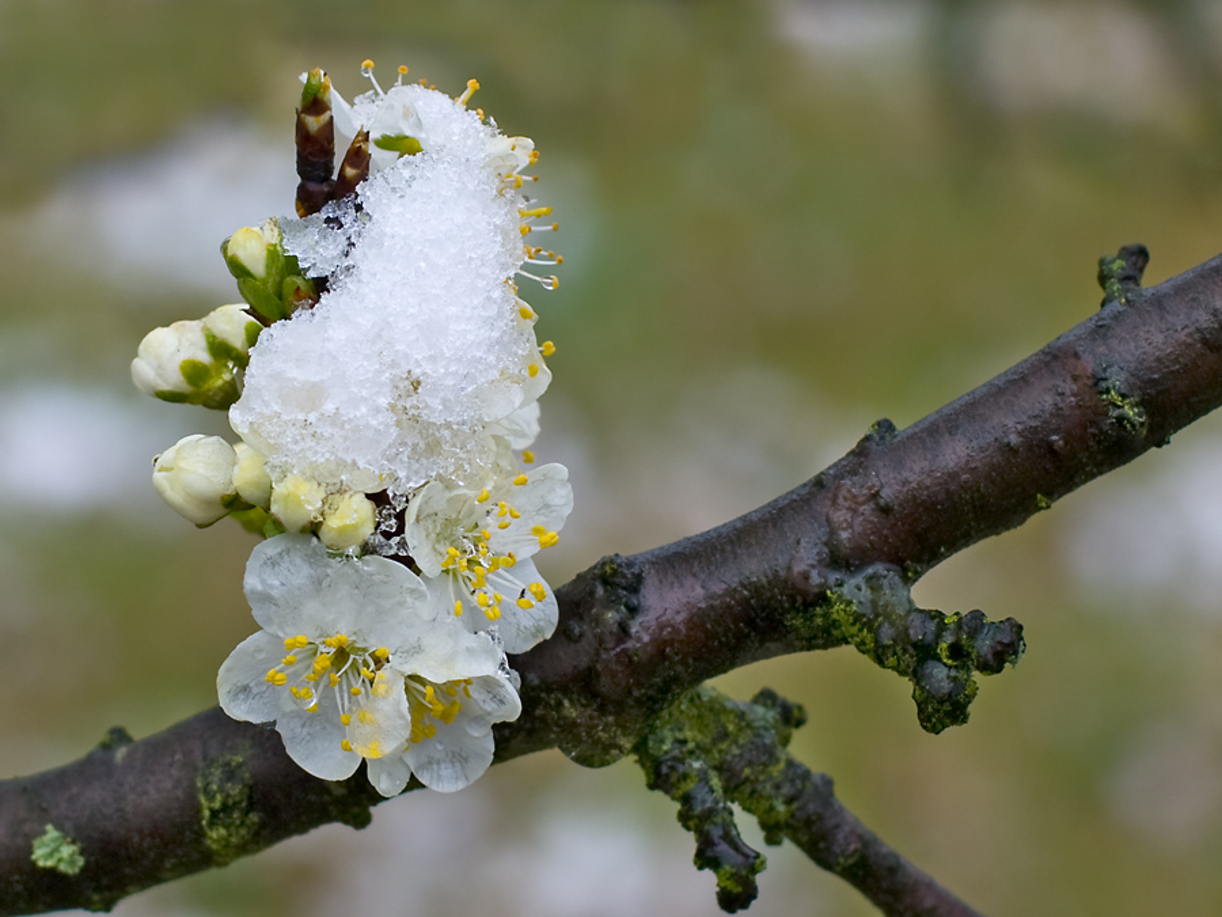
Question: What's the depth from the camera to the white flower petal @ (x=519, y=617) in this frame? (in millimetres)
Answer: 167 millimetres

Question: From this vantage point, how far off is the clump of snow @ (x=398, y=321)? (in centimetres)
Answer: 15.6 centimetres

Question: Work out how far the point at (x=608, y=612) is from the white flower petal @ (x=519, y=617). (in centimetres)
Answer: 0.9 centimetres

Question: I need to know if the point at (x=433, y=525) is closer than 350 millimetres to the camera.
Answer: yes

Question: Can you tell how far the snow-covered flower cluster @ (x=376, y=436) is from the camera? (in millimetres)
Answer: 155 millimetres

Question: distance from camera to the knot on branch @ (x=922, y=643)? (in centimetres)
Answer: 15.4 centimetres

